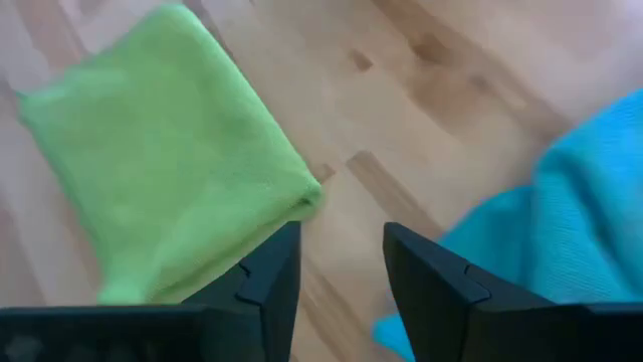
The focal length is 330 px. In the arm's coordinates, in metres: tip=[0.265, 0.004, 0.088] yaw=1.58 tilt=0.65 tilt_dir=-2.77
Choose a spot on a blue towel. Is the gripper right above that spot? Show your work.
Blue towel: at (553, 235)
Spot straight below the gripper: (378, 247)
Gap right in the image ≈ 0.084 m
Gap up in the image ≈ 0.004 m
Image right, in the arm's axes = (cos(yaw), sin(yaw)) = (cos(1.58), sin(1.58)) = (-0.009, 1.000)
Image up, in the arm's axes = (-sin(yaw), cos(yaw)) = (-1.000, -0.009)
Move = gap right * image right + gap up * image up = 0.084 * (-0.009, 1.000) + 0.004 * (-1.000, -0.009) = (-0.005, 0.084) m
Target = tip + move = (0.265, 0.004) + (-0.005, 0.084) = (0.260, 0.088) m
Distance to move = sqrt((-0.005)^2 + 0.084^2) = 0.084 m
Lined up (within 0.02 m)? 0.084 >= 0.02, so no
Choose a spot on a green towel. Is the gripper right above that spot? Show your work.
Green towel: at (186, 179)
Spot straight below the gripper: (378, 247)
Gap right in the image ≈ -0.133 m
Gap up in the image ≈ 0.048 m
Image right, in the arm's axes = (cos(yaw), sin(yaw)) = (cos(1.58), sin(1.58)) = (-0.009, 1.000)
Image up, in the arm's axes = (-sin(yaw), cos(yaw)) = (-1.000, -0.009)
Move = gap right * image right + gap up * image up = -0.133 * (-0.009, 1.000) + 0.048 * (-1.000, -0.009) = (-0.047, -0.133) m
Target = tip + move = (0.265, 0.004) + (-0.047, -0.133) = (0.218, -0.129) m
Distance to move = sqrt((-0.047)^2 + (-0.133)^2) = 0.141 m
Lined up (within 0.02 m)? 0.141 >= 0.02, so no
